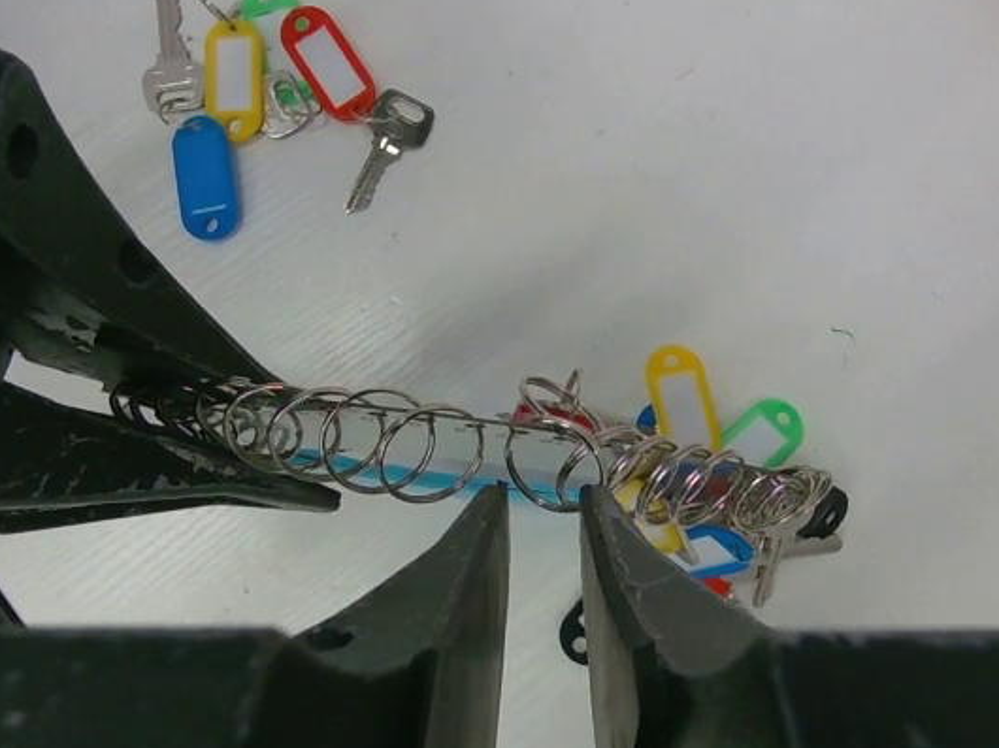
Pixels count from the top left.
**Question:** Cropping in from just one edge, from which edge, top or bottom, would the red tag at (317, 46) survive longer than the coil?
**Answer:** bottom

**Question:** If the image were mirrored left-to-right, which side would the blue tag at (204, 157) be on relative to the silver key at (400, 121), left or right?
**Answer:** right

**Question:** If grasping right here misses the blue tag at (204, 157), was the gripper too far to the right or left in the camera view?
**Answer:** right

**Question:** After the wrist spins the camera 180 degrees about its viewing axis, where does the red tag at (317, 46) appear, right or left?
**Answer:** right

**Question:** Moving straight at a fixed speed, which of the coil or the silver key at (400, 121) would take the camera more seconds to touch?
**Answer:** the silver key

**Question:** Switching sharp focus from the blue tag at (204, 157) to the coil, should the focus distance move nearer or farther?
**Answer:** nearer

